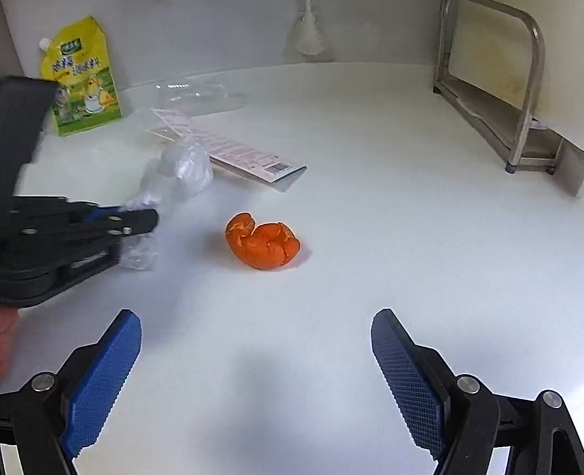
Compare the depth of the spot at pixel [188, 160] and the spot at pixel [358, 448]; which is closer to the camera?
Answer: the spot at pixel [358, 448]
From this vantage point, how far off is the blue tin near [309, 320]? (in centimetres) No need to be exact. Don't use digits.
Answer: not in view
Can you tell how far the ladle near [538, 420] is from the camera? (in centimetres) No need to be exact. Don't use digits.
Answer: ladle not visible
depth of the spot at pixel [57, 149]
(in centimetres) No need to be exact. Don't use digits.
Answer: thirty-nine centimetres
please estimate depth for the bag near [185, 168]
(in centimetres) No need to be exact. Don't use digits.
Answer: twenty-two centimetres
